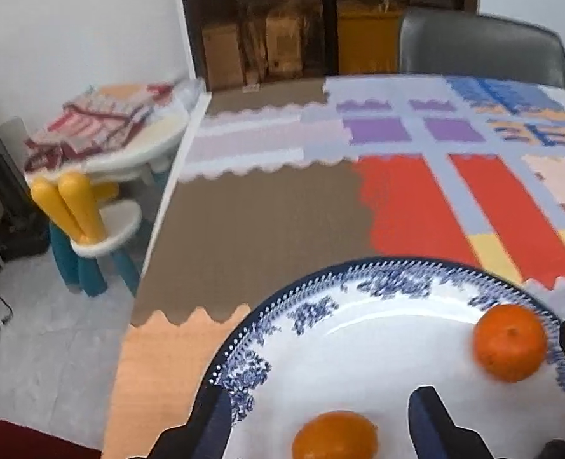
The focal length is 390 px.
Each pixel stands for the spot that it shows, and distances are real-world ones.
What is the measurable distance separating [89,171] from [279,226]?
913mm

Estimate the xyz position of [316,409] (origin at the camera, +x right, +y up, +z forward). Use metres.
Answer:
(0.016, -0.086, 0.173)

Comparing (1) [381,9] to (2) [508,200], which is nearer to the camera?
(2) [508,200]

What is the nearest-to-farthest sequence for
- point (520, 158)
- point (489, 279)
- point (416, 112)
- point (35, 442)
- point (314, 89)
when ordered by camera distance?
point (489, 279) → point (35, 442) → point (520, 158) → point (416, 112) → point (314, 89)

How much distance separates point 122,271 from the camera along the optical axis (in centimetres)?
121.8

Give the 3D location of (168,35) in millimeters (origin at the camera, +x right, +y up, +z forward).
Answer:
(-436, 745, 1310)

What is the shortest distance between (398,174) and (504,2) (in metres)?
0.971

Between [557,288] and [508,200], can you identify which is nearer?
[557,288]

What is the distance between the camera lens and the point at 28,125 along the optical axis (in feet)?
4.796

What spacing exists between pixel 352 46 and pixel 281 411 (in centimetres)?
113.0

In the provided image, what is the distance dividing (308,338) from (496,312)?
100 millimetres

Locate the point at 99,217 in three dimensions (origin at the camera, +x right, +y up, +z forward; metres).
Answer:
(-0.550, 0.054, 1.089)

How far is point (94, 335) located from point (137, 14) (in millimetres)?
1154

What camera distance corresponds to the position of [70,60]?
51.60 inches

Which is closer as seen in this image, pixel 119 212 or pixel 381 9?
pixel 381 9

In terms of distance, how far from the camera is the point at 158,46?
1336mm

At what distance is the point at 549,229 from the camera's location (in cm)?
26.1

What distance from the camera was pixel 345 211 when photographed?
0.981 feet

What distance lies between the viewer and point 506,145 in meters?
0.371

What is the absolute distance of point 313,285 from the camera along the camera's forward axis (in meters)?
0.224

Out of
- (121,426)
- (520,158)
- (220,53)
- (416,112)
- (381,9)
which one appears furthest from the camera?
(220,53)

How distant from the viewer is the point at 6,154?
1390 mm

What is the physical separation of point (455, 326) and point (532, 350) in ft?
0.168
